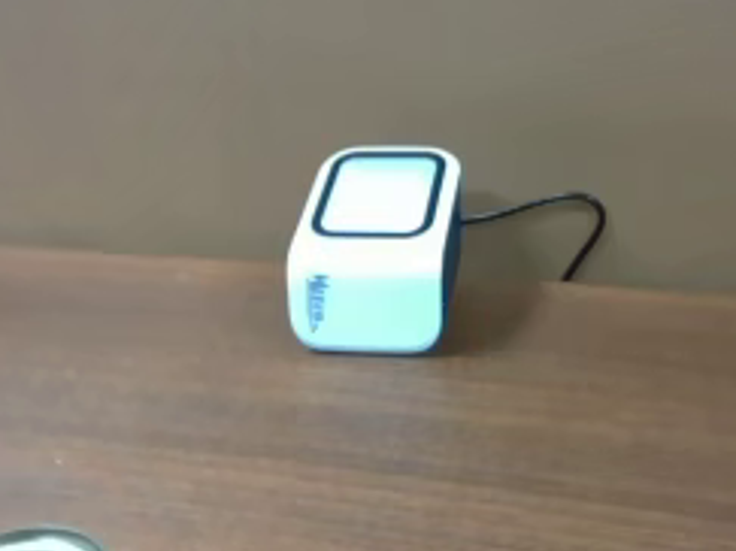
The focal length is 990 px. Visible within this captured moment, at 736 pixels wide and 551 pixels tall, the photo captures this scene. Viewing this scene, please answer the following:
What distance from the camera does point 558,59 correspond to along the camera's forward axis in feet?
1.959

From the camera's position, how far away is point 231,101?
68.9cm

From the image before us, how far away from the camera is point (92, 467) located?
48.4cm

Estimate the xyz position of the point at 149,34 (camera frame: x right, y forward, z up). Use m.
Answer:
(-0.145, 0.691, 0.162)

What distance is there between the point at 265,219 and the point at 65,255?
0.157 metres

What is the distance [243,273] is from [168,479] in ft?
0.814

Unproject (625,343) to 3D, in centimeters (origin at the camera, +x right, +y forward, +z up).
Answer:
(14.7, 54.7, -3.9)

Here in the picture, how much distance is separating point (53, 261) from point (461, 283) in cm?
31.0

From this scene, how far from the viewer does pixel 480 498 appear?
1.400ft

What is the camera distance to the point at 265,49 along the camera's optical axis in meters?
0.665

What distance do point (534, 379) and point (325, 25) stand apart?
274 mm

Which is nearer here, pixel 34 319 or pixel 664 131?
pixel 664 131

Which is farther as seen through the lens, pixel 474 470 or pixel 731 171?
pixel 731 171

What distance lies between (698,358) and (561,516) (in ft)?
0.532

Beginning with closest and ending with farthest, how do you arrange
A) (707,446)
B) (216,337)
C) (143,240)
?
1. (707,446)
2. (216,337)
3. (143,240)

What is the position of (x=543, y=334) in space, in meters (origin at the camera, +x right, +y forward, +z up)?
(0.104, 0.569, -0.035)

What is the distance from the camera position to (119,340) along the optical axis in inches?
24.15

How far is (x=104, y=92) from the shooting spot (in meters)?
0.722

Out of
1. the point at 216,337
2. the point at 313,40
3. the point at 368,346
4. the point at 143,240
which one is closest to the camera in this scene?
the point at 368,346

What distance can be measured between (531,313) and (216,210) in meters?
0.256

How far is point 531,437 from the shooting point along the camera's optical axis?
1.540 ft

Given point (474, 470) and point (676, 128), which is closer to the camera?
point (474, 470)

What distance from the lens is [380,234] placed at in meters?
0.560
